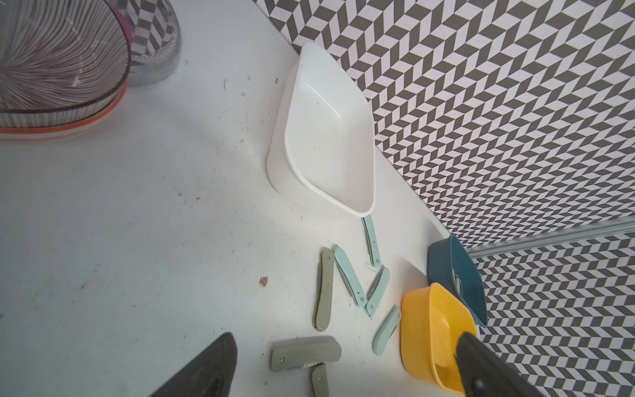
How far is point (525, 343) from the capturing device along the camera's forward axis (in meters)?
0.721

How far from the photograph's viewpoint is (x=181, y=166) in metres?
0.223

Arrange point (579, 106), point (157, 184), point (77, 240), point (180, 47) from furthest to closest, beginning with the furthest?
point (579, 106) → point (180, 47) → point (157, 184) → point (77, 240)

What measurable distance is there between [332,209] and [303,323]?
0.456ft

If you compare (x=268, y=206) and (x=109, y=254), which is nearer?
(x=109, y=254)

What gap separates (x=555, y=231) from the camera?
2.453 feet

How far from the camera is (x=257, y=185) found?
11.01 inches

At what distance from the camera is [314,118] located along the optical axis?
1.290 feet

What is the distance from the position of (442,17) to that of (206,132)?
0.401 meters

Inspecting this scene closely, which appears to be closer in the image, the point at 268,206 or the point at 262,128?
the point at 268,206

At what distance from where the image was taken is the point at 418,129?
0.526m

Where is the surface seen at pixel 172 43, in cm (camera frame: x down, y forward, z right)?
(-17.3, 24.1, -17.8)

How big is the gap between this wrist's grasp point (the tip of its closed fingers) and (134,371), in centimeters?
17.4

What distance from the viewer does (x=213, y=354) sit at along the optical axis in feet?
0.257

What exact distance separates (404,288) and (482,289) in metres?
0.357

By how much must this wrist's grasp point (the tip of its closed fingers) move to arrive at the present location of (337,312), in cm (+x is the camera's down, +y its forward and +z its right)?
(8.3, 22.5, 0.2)

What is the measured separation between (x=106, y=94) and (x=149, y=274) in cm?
12.7

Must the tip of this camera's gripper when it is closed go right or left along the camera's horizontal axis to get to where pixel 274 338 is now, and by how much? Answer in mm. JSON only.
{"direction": "left", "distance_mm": 68}

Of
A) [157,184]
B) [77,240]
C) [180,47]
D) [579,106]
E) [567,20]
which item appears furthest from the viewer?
[579,106]

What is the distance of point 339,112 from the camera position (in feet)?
1.413

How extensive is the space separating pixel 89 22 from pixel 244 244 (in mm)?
202

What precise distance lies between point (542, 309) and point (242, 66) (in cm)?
103.3

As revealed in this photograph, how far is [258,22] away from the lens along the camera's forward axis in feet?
1.199

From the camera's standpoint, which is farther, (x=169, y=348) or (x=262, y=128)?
(x=262, y=128)

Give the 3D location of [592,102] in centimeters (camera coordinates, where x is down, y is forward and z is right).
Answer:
(-20.5, 43.0, 49.6)

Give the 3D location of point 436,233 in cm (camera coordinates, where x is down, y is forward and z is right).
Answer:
(5.8, 69.7, 31.2)

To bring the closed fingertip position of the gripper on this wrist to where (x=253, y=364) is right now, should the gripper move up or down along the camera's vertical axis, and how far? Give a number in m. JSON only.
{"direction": "down", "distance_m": 0.091}
